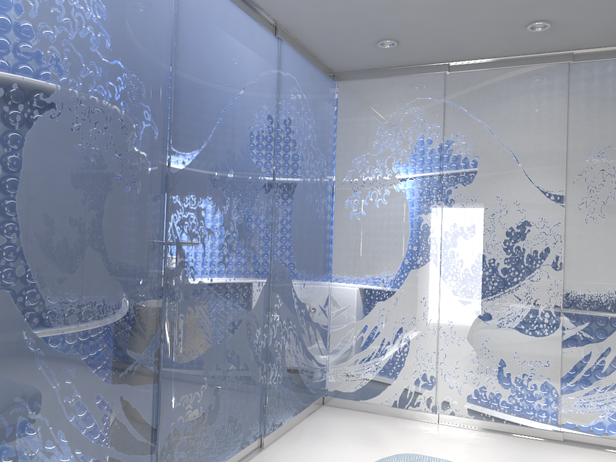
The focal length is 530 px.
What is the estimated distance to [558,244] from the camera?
12.4 ft

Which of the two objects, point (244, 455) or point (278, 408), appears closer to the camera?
point (244, 455)

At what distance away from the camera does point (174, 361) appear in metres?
2.59

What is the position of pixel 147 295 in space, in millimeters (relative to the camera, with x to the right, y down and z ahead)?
(-733, 292, 2430)

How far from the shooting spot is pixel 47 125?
6.28 feet

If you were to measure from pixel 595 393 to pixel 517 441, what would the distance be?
0.63 metres

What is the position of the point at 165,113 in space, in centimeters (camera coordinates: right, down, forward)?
(-67, -55, 252)

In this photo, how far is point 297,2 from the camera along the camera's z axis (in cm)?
315

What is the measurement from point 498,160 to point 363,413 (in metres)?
2.21

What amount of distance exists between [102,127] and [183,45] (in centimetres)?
69

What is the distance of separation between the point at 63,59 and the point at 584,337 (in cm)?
359

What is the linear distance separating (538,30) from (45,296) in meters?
3.20

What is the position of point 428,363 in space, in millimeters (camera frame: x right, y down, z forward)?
(917, 1013, 4074)

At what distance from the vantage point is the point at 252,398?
3325 millimetres

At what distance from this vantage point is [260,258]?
11.1 ft

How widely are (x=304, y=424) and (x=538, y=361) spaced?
1741mm

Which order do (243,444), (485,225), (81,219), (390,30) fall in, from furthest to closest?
(485,225) → (390,30) → (243,444) → (81,219)

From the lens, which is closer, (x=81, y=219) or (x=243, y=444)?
(x=81, y=219)

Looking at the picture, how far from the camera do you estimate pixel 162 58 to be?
2.48 meters

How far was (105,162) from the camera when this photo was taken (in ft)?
7.14

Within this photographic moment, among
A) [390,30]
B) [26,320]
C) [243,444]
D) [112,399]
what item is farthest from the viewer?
[390,30]

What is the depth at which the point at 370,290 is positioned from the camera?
4.27 meters
